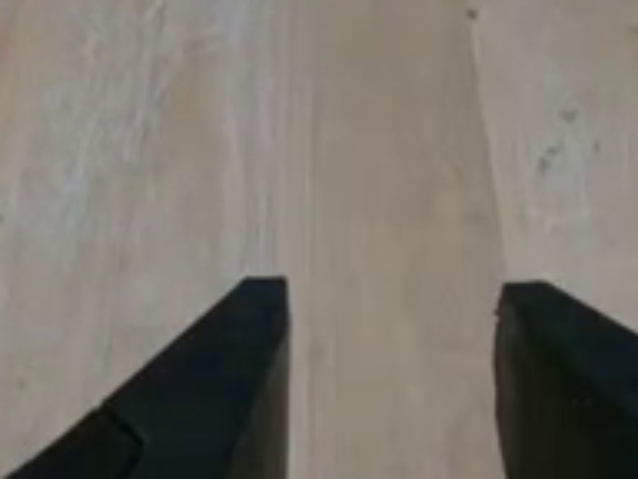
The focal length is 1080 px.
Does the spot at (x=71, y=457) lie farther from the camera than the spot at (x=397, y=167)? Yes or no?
no
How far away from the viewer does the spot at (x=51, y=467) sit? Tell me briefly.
Roughly 6.7 cm from the viewpoint.
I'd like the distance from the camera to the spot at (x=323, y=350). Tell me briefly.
Approximately 24.7 cm.
